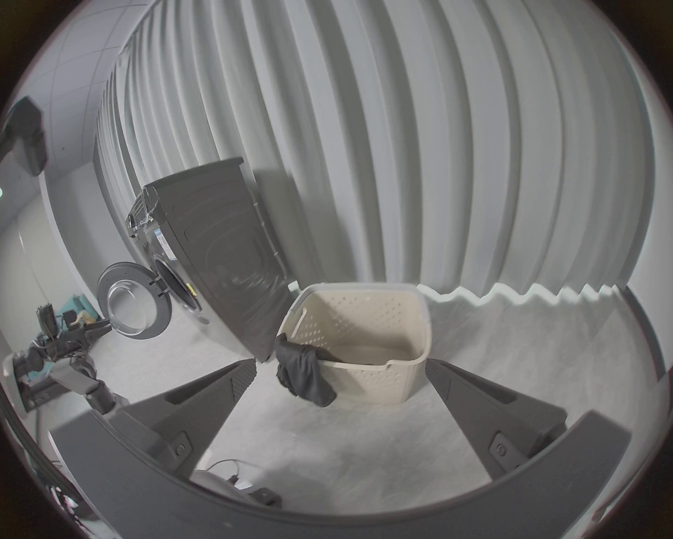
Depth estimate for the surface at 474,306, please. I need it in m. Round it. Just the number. 0.77
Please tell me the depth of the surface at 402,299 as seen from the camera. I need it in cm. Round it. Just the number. 54
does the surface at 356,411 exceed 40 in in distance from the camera no
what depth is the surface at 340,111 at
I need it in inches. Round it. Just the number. 21
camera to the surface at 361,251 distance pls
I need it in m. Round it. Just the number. 0.87
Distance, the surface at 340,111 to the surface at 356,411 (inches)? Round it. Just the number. 42
